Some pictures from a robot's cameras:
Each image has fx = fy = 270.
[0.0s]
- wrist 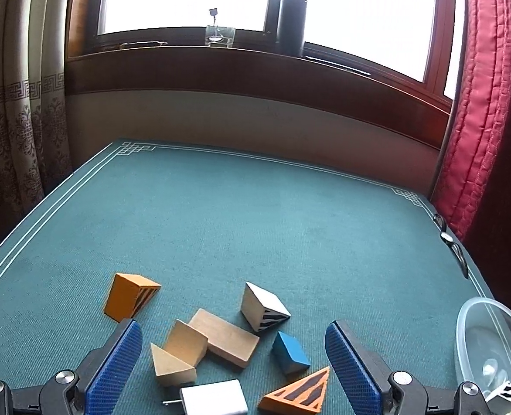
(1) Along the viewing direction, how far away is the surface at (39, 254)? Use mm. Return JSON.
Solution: {"estimate_mm": 246}
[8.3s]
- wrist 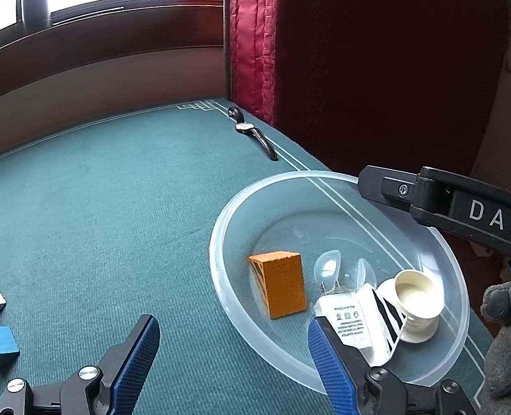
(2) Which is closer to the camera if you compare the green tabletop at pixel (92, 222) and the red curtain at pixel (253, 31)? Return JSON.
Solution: {"estimate": "green tabletop"}
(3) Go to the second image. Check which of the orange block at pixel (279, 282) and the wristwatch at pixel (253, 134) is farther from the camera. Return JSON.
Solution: {"estimate": "wristwatch"}
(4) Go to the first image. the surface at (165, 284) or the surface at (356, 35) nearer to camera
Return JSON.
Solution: {"estimate": "surface at (165, 284)"}
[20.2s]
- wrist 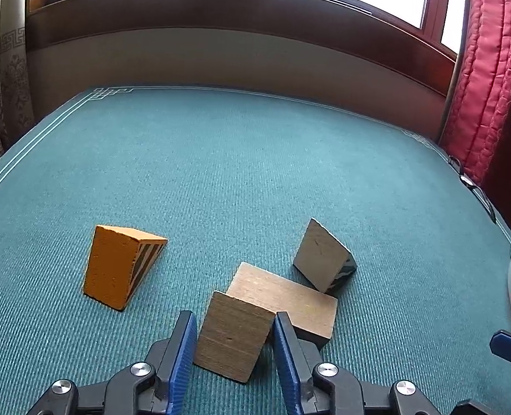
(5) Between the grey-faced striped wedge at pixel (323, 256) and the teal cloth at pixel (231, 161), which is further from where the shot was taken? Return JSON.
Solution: {"estimate": "teal cloth"}
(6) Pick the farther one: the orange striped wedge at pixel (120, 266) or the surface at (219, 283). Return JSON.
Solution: {"estimate": "surface at (219, 283)"}
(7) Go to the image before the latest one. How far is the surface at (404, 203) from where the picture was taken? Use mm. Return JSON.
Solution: {"estimate_mm": 112}
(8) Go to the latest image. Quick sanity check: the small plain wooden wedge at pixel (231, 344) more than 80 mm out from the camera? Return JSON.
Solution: {"estimate": true}
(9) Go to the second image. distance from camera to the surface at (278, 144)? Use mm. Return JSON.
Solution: {"estimate_mm": 408}
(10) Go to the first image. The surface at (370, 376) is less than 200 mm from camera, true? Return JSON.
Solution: {"estimate": true}
